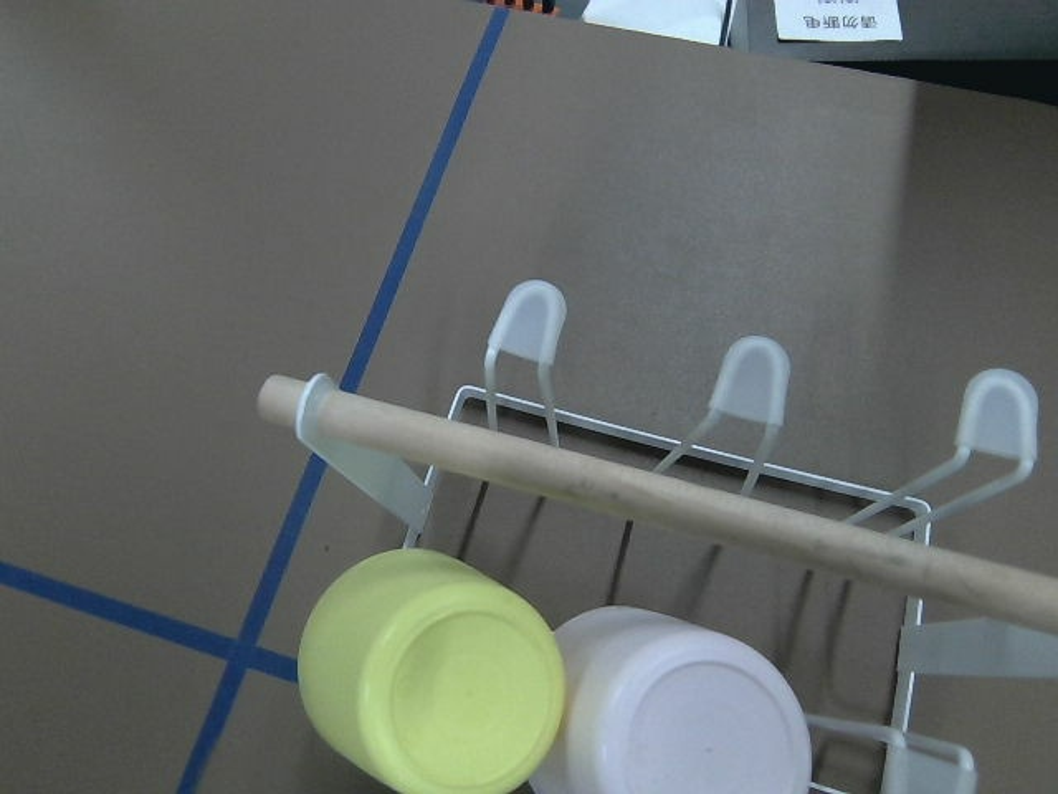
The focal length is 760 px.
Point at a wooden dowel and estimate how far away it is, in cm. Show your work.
Location: (997, 591)
Edges: (686, 531), (697, 486)
Span in the image = √((697 - 686)² + (531 - 486)²) = 46 px
Physical span ≈ 1.1 cm
Depth = focal length × physical span / span in the image = 760 × 1.1 / 46 = 18.2 cm
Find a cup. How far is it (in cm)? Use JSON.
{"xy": [432, 679], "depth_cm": 19.5}
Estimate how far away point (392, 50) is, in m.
0.472
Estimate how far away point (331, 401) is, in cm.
20.9
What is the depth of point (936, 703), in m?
0.331
